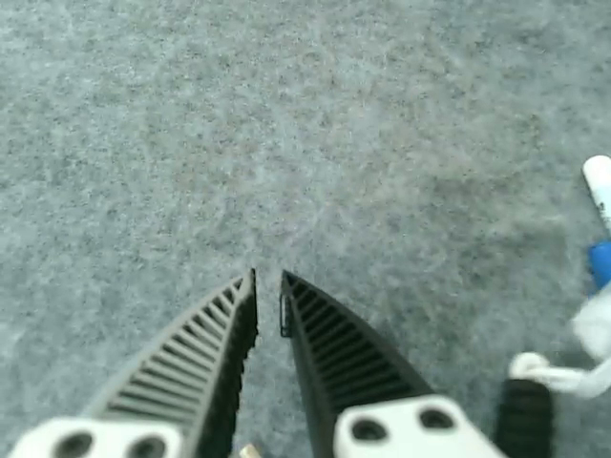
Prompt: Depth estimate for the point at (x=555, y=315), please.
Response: about 16.6 centimeters

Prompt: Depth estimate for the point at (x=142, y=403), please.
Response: about 8.2 centimeters

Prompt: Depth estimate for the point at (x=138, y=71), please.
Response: about 21.4 centimeters

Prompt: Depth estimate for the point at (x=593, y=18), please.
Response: about 21.2 centimeters

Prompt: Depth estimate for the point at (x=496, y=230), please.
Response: about 17.7 centimeters

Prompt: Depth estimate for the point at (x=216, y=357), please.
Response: about 9.4 centimeters

